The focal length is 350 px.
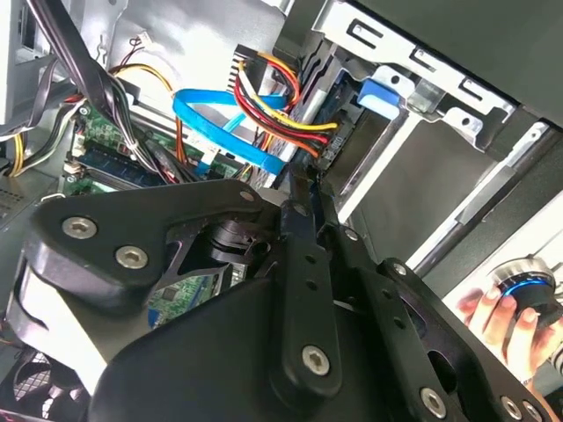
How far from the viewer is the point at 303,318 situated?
7.0 cm

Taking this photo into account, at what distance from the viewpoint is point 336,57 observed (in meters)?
0.161

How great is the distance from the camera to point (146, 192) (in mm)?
89

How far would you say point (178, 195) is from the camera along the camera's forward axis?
94 millimetres

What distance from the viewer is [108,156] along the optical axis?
30.1 centimetres

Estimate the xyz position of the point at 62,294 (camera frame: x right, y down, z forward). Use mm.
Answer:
(-41, 16, 65)

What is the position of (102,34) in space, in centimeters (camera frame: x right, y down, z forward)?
(-11.1, -11.0, 21.7)

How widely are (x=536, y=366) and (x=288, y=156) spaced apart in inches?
16.60

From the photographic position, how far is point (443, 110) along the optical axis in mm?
143

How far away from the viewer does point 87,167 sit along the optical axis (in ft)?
1.006

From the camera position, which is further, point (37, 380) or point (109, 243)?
point (37, 380)

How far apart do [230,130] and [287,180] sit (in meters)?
0.123

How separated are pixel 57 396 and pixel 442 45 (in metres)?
0.399

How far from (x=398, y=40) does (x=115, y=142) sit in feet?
0.855

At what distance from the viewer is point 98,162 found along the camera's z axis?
0.291 m

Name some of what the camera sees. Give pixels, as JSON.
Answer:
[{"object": "flat light-blue cable", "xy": [206, 126]}]

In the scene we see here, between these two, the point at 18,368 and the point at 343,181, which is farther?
the point at 18,368
